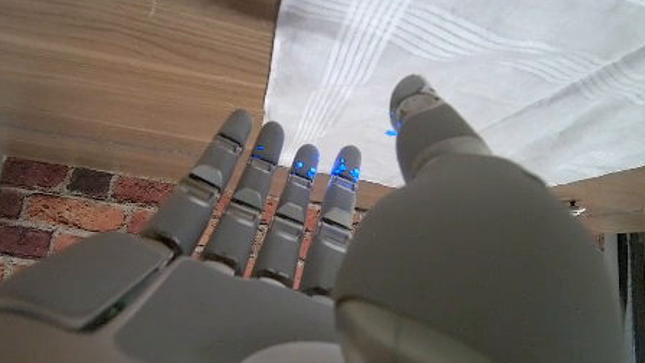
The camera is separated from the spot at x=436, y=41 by 213 mm.
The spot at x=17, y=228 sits 633 mm from the camera.
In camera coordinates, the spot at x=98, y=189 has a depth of 689 mm.
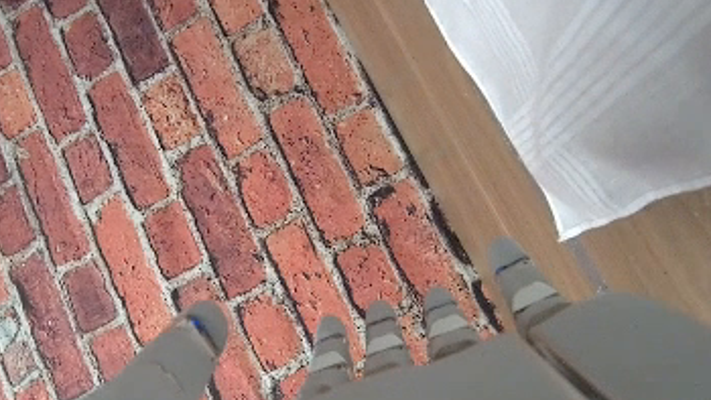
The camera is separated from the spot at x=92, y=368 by 549 mm.
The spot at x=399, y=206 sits 564 mm from the camera.
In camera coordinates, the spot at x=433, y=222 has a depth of 559 mm.
